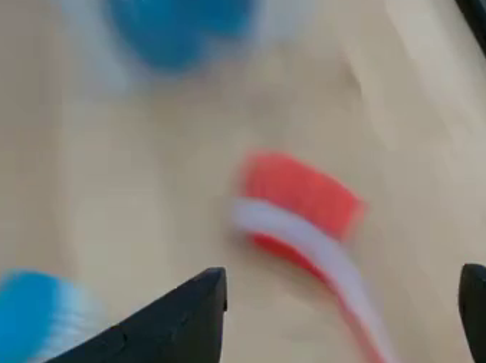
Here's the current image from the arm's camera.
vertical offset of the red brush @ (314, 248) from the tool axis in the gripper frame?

2.1 in down.

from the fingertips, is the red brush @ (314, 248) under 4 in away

No.

